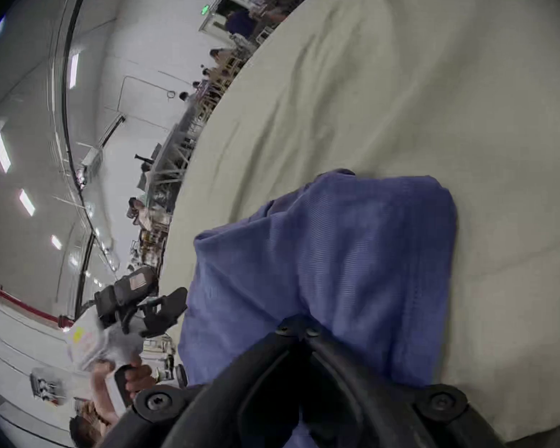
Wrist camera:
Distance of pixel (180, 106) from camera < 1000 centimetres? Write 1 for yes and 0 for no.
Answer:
1
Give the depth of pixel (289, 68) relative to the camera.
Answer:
32 centimetres
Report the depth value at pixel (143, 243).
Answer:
345 centimetres
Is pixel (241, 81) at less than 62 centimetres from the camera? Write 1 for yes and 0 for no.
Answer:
0
